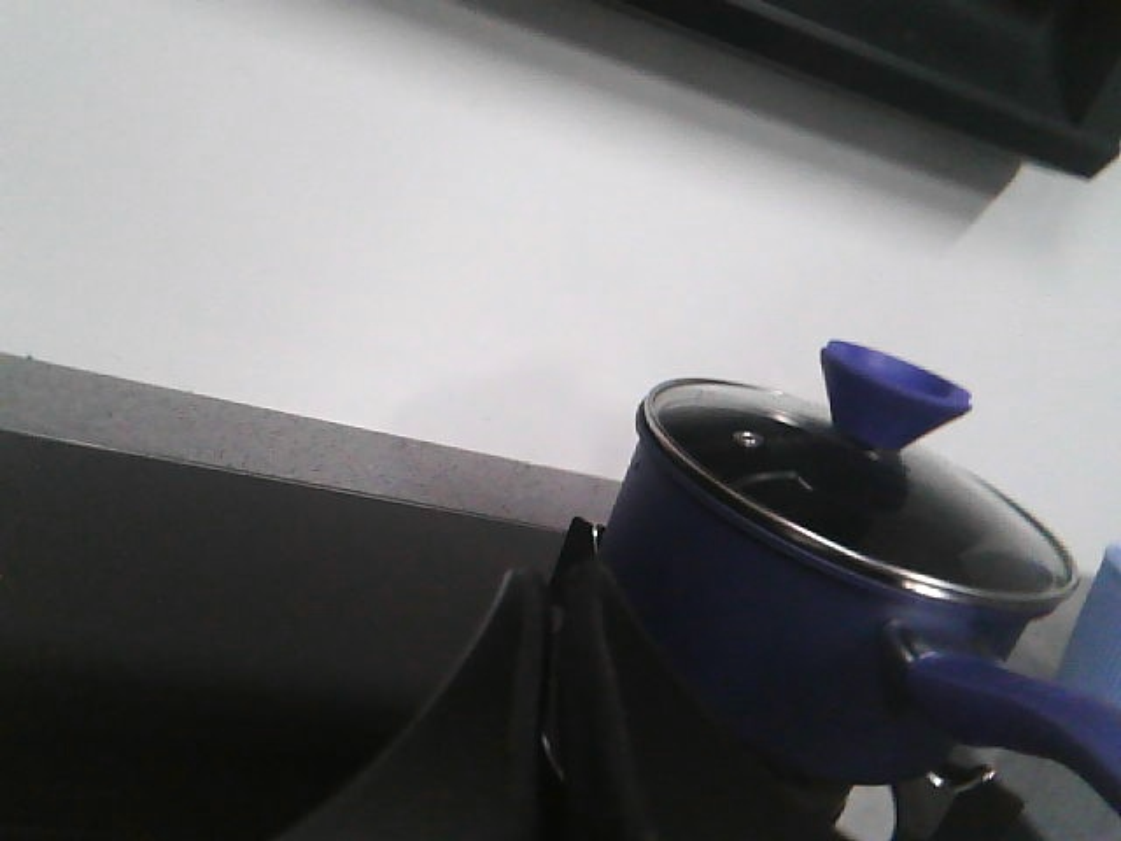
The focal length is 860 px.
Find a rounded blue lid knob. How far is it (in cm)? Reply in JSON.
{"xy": [888, 402], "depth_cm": 30.8}
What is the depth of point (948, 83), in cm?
49.1
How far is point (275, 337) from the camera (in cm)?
55.6
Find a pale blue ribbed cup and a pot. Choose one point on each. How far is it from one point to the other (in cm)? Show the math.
Pale blue ribbed cup: at (1092, 661), depth ≈ 48.8 cm
Pot: at (838, 587), depth ≈ 27.3 cm
Difference across the image ≈ 22.9 cm
Depth difference = 48.8 − 27.3 = 21.5 cm
Straight-line distance = √(difference across the image² + depth difference²) = √(22.9² + 21.5²) = 31.4 cm
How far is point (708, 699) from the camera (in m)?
0.305
